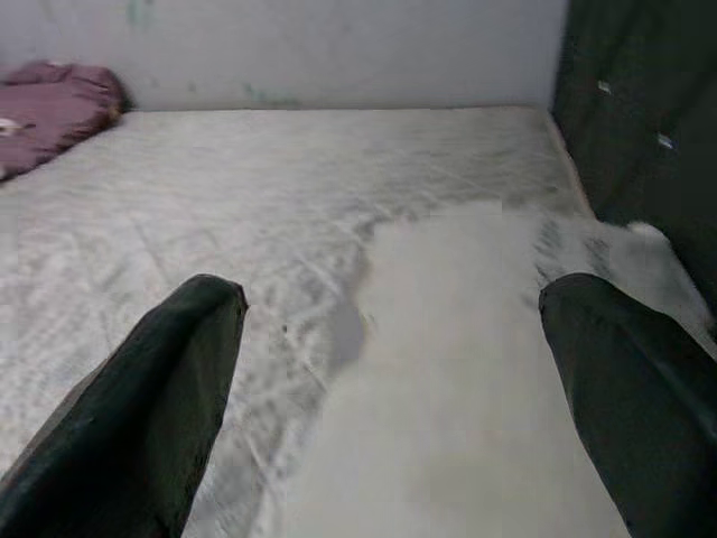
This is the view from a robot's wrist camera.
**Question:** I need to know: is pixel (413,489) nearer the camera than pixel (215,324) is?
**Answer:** no

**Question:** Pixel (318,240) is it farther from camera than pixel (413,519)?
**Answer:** yes

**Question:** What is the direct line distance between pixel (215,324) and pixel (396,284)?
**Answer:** 33.4 cm

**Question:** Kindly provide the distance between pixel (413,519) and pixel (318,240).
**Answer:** 53.3 cm

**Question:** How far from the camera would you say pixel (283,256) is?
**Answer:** 70.3 cm

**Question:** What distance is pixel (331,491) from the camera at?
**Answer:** 25.7 cm

